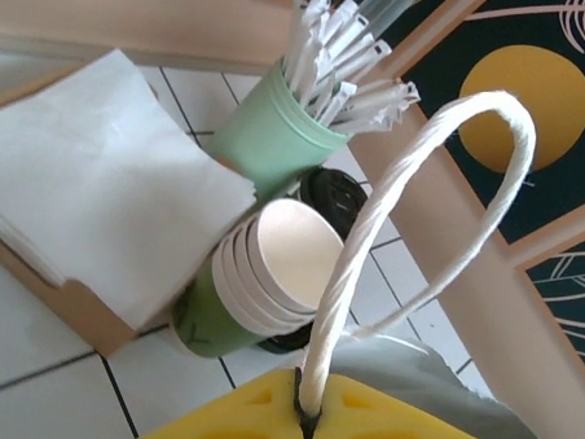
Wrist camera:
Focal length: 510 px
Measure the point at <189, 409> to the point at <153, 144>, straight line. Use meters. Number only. 0.239
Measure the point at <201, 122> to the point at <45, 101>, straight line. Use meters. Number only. 0.209
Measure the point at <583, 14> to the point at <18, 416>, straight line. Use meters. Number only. 0.738
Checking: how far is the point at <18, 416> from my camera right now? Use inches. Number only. 13.6
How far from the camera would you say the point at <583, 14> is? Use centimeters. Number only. 63.6
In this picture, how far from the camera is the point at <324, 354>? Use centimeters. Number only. 7.5
